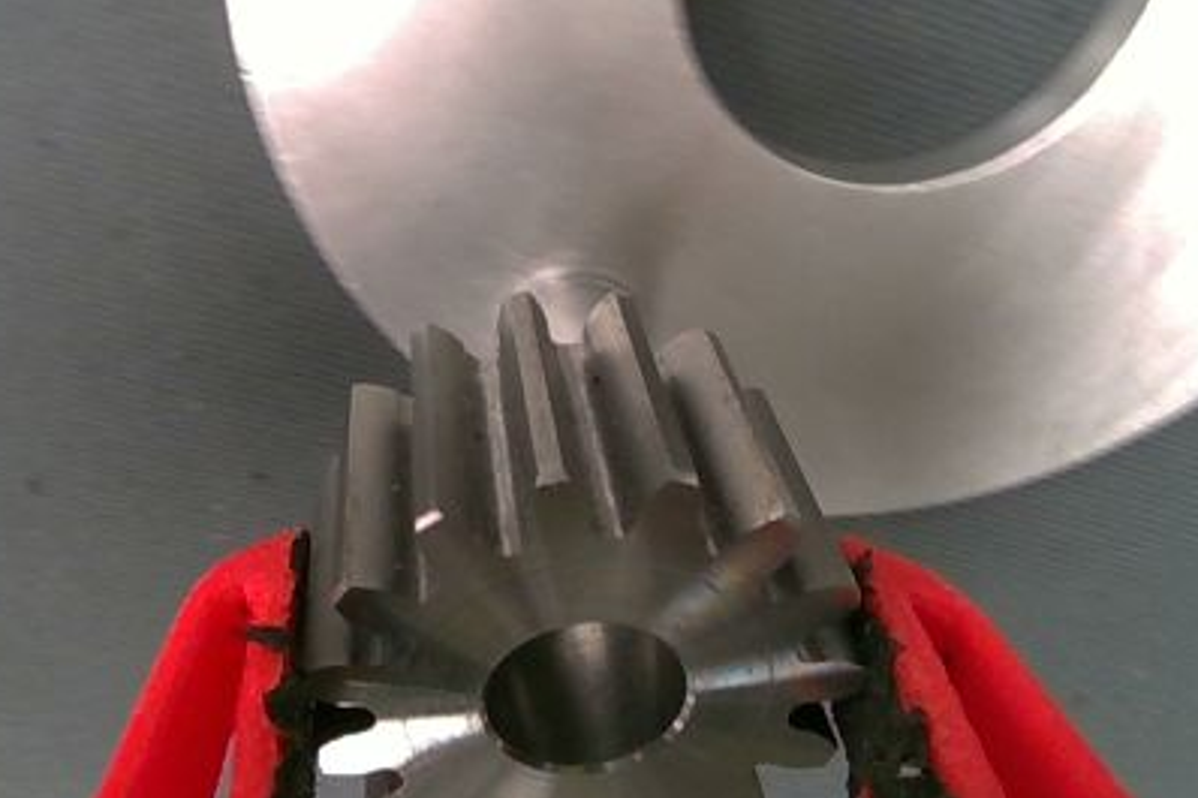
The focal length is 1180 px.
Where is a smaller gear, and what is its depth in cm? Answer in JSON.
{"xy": [582, 594], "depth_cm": 8.1}
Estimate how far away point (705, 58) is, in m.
0.131
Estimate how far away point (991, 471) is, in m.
0.149
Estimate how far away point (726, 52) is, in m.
0.131
